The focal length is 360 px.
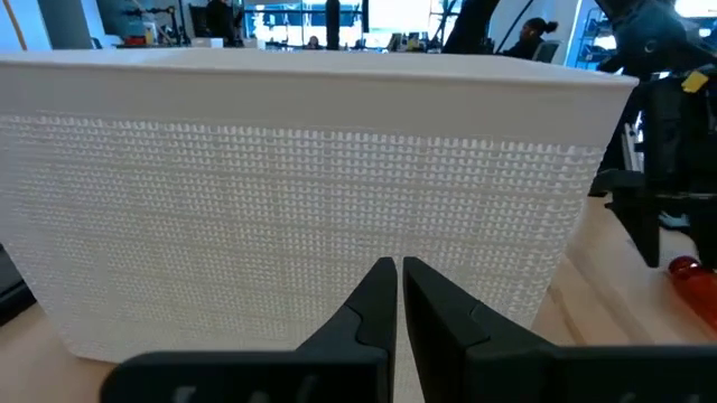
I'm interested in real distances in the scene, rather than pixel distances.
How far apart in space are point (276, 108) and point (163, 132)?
5.5 centimetres

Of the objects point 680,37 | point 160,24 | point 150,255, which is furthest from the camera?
point 160,24

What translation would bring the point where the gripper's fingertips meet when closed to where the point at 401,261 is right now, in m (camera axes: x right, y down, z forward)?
(0.009, 0.008, 0.065)

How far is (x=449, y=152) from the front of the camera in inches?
5.74

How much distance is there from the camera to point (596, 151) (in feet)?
0.460

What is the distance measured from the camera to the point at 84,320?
0.234 meters

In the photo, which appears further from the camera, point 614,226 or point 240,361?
point 614,226

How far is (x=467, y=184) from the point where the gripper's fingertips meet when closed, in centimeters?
6.1

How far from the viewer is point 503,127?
0.455 feet

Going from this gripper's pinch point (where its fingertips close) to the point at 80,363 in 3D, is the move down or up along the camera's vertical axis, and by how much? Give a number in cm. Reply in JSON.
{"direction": "down", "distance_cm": 9.7}

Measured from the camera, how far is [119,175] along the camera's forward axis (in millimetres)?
172

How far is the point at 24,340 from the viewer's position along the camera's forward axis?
28.2 centimetres

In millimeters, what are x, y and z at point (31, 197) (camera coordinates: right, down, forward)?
(-172, -4, 187)

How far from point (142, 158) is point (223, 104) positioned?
5.1 centimetres

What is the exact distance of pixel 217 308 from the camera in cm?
21.0

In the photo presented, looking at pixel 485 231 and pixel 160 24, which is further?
pixel 160 24

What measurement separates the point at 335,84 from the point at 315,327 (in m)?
0.136

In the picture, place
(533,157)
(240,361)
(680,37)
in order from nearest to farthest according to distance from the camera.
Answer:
(240,361), (533,157), (680,37)

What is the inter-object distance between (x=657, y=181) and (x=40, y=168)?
0.482 m

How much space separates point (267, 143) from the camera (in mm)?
154

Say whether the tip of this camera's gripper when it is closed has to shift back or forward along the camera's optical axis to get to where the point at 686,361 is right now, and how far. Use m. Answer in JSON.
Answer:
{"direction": "back", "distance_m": 0.075}

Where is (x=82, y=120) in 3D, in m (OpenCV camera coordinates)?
(-0.125, -0.038, 0.161)

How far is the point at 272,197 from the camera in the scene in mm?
167

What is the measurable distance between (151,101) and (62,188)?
78 millimetres

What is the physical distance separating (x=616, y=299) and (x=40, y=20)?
413.3 centimetres

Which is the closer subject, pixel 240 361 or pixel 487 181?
pixel 240 361

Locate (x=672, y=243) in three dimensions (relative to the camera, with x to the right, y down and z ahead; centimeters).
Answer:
(39.4, 4.9, 45.3)
